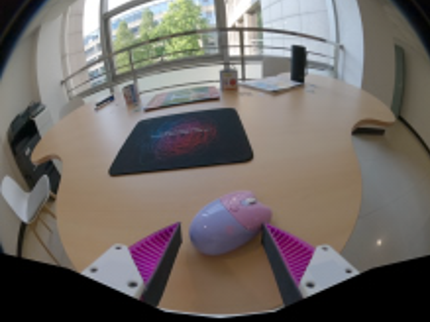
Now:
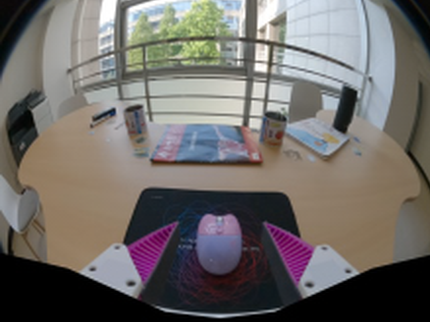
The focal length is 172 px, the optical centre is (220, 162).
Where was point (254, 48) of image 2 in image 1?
[226, 35]
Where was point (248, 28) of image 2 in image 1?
[219, 19]
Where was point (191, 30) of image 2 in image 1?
[171, 30]
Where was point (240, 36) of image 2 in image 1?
[214, 27]
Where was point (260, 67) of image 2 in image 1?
[234, 51]
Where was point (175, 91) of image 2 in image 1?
[162, 84]
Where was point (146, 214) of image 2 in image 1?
[140, 130]
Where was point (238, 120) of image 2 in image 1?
hidden
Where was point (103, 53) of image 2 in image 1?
[90, 63]
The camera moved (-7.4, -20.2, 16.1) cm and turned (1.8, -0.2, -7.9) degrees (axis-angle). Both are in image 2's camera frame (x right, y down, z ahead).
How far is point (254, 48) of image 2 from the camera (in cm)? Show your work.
Match in image 1: (226, 35)
Lens distortion: too large to triangulate
Estimated depth ≈ 142.6 cm
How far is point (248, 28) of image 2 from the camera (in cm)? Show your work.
Match in image 1: (219, 19)
Lens distortion: too large to triangulate
Estimated depth ≈ 131.4 cm
